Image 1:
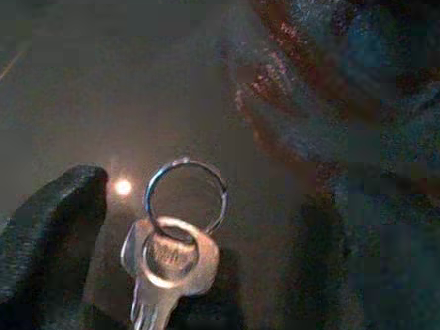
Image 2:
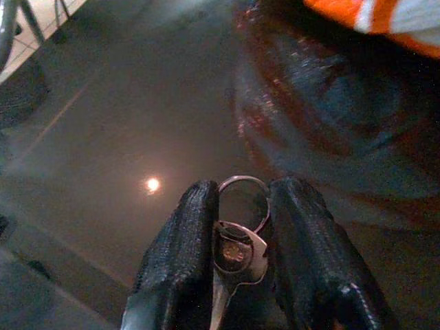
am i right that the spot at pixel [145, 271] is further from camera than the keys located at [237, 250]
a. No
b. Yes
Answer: a.
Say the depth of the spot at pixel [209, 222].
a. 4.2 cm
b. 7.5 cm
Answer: b.
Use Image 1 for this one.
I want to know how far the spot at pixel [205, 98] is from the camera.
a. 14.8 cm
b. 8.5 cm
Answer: a.
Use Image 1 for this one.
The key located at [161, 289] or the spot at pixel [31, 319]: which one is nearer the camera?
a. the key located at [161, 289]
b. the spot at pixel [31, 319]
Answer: b.
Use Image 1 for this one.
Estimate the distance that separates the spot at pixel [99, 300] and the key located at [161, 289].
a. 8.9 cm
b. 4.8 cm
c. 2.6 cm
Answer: c.
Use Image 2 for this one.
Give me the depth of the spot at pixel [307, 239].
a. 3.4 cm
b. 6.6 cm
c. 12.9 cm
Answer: b.
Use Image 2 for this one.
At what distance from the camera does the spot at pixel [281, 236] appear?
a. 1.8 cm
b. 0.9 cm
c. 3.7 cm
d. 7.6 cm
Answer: d.
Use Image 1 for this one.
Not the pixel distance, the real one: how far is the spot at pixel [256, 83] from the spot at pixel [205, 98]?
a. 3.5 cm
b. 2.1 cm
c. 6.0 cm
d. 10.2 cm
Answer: b.
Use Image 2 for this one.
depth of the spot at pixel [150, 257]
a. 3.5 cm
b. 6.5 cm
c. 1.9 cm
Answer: b.
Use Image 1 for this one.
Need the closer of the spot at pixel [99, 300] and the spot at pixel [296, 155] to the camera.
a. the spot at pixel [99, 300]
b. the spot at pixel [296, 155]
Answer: a.
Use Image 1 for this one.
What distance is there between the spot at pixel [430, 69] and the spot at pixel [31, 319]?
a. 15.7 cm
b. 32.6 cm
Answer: a.
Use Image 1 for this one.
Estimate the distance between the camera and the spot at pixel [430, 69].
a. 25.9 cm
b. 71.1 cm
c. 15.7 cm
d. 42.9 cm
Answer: c.
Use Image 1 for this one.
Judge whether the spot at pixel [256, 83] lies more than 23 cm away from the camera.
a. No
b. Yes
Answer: a.
